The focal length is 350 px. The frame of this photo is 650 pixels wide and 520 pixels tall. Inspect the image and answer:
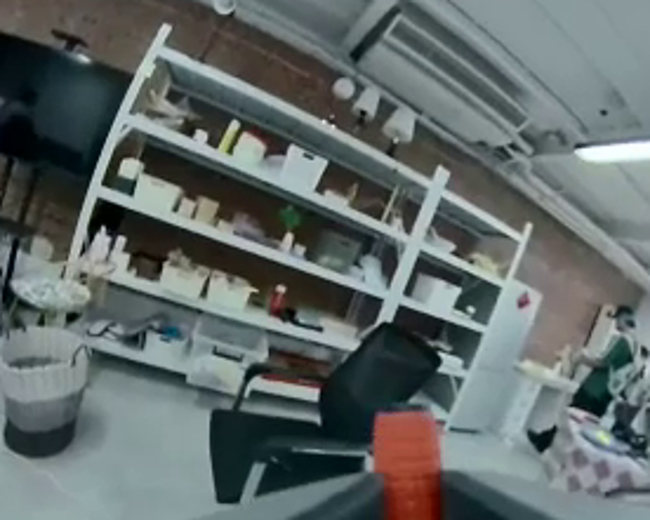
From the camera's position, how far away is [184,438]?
1753mm

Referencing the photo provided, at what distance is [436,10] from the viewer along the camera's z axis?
1.83m

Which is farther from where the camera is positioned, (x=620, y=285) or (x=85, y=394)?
(x=620, y=285)

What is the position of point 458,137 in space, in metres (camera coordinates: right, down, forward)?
(1.195, -1.174, 3.098)

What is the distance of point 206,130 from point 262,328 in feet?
4.95

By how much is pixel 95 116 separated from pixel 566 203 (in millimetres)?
4120

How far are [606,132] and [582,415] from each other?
2287mm

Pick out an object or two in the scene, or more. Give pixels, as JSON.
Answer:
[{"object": "screwdriver", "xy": [408, 500]}]

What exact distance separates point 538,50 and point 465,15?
1.791 ft

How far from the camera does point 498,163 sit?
316.3cm

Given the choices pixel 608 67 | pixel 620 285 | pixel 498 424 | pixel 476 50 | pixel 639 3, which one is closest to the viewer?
pixel 639 3

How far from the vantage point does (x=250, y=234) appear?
229.3 centimetres

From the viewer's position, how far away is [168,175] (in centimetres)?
259.2

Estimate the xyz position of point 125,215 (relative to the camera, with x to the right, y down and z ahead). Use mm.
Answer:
(-1443, -338, 2537)

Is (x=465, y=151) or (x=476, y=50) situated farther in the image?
(x=465, y=151)

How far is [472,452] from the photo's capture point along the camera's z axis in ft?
8.35

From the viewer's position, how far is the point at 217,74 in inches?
80.71

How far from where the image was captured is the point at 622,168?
8.692ft
